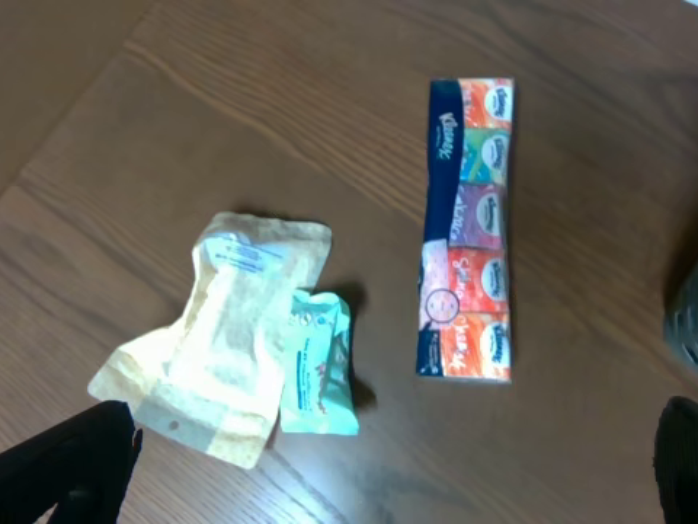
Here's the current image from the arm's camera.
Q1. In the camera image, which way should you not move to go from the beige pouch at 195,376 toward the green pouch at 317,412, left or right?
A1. left

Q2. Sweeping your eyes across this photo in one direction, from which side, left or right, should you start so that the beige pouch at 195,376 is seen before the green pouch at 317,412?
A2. left

